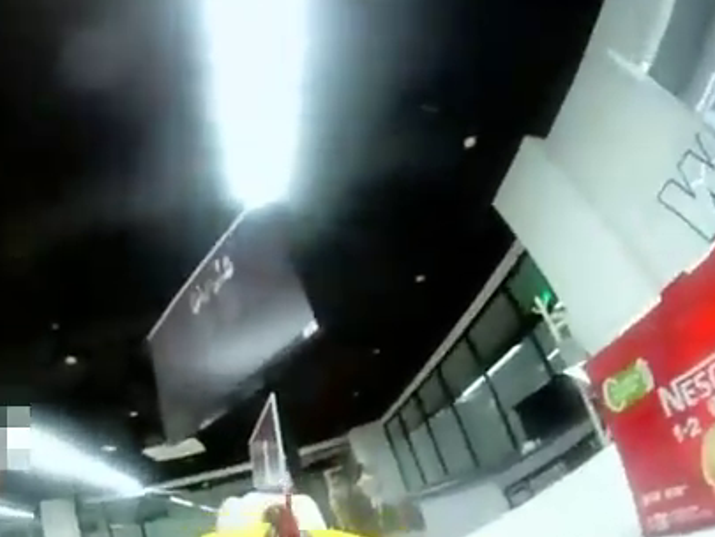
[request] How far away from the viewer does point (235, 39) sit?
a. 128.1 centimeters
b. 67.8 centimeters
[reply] a
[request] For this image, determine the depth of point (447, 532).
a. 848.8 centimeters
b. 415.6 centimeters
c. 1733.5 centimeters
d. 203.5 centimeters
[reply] d
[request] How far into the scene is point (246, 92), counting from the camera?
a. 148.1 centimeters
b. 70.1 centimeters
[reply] a
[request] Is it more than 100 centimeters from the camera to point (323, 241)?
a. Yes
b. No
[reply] a
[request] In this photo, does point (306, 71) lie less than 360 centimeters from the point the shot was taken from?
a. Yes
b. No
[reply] a
